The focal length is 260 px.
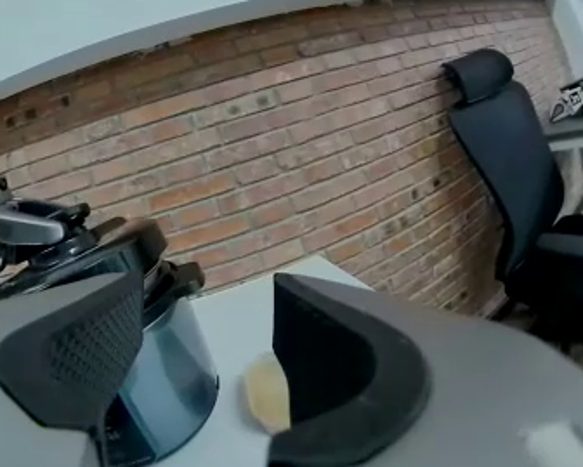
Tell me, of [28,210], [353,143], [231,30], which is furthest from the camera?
[353,143]

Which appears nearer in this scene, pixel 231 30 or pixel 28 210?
pixel 28 210

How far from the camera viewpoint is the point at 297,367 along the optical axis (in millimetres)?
114

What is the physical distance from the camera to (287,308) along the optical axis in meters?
0.12

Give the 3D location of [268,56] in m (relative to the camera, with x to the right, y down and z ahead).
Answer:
(-0.039, -0.482, 0.624)

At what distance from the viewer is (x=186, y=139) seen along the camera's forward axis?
59.7 cm

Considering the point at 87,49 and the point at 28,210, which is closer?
the point at 28,210

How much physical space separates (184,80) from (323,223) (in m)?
0.55

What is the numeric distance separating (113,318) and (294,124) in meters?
0.69

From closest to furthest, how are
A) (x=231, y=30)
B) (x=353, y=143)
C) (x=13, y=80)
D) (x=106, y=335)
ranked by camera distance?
(x=106, y=335)
(x=13, y=80)
(x=231, y=30)
(x=353, y=143)

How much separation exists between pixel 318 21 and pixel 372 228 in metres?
0.65

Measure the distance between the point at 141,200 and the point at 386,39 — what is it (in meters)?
0.93

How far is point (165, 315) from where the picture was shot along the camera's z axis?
0.27 metres

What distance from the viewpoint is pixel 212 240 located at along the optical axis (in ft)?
2.21

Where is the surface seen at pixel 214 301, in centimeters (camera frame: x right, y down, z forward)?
(-18.6, 17.8, 66.8)

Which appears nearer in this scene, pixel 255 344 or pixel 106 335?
pixel 106 335

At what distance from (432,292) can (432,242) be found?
182mm

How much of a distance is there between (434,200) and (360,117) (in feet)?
1.27

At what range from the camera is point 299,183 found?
721 millimetres

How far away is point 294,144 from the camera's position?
0.70 meters

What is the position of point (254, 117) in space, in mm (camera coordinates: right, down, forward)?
(-88, -302, 645)

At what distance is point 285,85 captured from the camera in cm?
65.8

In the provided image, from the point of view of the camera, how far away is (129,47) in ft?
1.43
